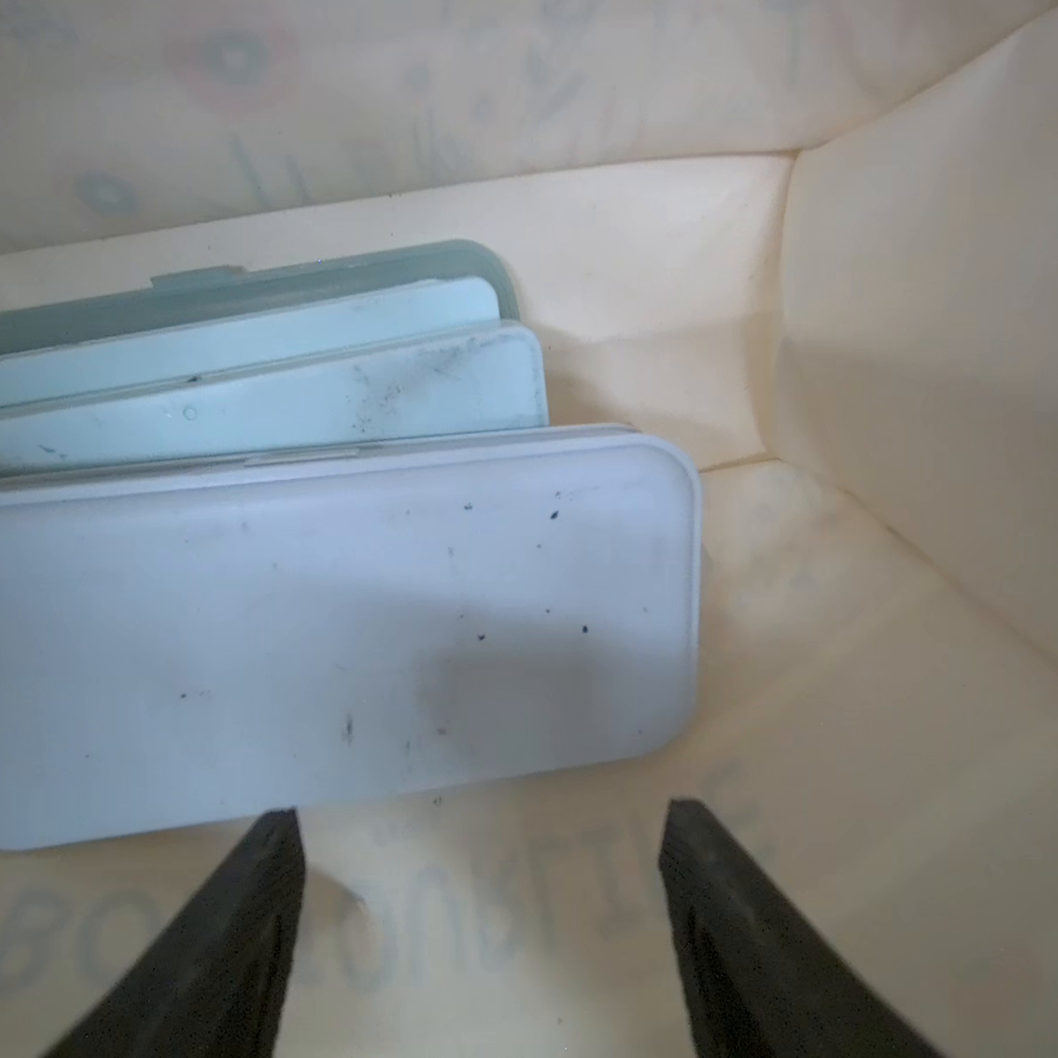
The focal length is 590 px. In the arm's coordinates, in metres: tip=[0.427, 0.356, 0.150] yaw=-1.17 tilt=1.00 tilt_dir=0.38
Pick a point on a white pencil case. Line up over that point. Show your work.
White pencil case: at (282, 642)
Where the gripper would land: (474, 865)
Error right in the image ~ -0.051 m
Error up in the image ~ 0.049 m
Image right, in the arm's axes = (cos(yaw), sin(yaw)) = (cos(-1.17), sin(-1.17)) = (0.390, -0.921)
Image up, in the arm's axes = (-sin(yaw), cos(yaw)) = (0.921, 0.390)
Move = error right * image right + error up * image up = -0.051 * (0.390, -0.921) + 0.049 * (0.921, 0.390) = (0.025, 0.066) m
Goal = tip + move = (0.427, 0.356) + (0.025, 0.066) = (0.452, 0.422) m
Length of the move = sqrt(0.025**2 + 0.066**2) = 0.071 m
Lined up to begin with (within 0.02 m)? 0.071 >= 0.02, so no
